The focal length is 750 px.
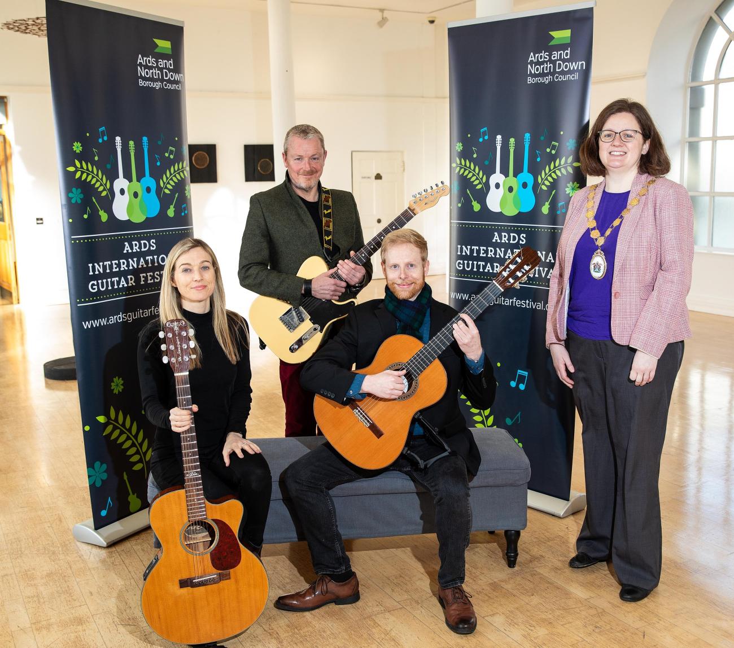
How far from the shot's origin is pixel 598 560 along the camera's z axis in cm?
303

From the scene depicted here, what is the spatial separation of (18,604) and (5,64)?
8.73 meters

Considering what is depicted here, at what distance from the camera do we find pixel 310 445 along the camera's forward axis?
10.4 feet

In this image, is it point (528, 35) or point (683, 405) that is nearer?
point (528, 35)

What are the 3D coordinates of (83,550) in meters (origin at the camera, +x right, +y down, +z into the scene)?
(-1.24, 0.99, 3.28)

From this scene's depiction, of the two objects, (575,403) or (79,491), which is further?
(79,491)

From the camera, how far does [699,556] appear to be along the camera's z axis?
307cm

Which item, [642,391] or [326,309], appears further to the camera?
[326,309]

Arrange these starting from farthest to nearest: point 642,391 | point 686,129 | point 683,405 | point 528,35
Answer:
point 686,129
point 683,405
point 528,35
point 642,391

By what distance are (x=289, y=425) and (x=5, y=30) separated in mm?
8442

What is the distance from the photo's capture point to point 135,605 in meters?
2.82

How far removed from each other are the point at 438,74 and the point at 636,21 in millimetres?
4111

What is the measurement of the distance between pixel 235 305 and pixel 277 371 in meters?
3.90

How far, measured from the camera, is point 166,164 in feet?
11.3

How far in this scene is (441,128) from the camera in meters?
12.6

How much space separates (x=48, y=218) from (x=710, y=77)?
28.4 ft

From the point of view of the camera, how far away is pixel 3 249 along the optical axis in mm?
10875

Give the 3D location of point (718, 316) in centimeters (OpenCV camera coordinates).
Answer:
(398, -8, 849)

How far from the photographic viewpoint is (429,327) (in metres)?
2.87

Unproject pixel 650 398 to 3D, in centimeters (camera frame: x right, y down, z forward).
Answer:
(102, 27, 270)

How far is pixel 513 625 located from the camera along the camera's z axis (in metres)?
2.60

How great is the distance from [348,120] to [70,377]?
7.02m

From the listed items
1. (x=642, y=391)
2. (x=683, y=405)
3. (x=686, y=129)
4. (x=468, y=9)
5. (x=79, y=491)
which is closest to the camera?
(x=642, y=391)
